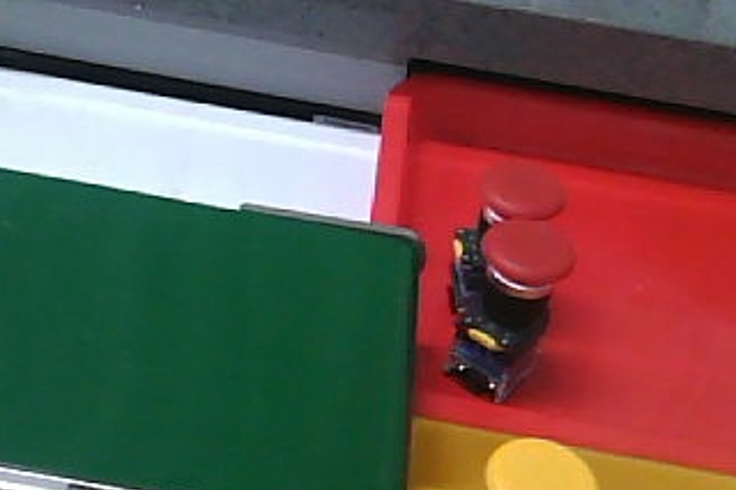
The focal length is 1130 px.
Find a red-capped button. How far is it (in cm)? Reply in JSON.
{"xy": [523, 192], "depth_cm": 49.2}
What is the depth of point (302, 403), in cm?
40.1
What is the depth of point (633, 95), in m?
0.60
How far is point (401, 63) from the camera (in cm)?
61.7
